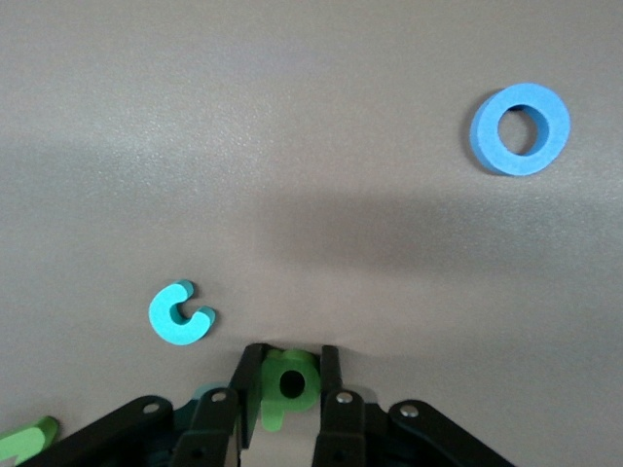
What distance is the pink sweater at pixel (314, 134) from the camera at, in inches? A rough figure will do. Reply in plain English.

This photo doesn't show any pink sweater.

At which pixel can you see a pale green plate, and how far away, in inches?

I'd need a view that shows the pale green plate, and this one doesn't.

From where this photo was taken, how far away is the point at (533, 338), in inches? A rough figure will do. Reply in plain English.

I'd estimate 6 in.

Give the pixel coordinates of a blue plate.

I can't answer that: there isn't a blue plate in the photo.

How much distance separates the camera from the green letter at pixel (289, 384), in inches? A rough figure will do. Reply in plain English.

Approximately 6 in.

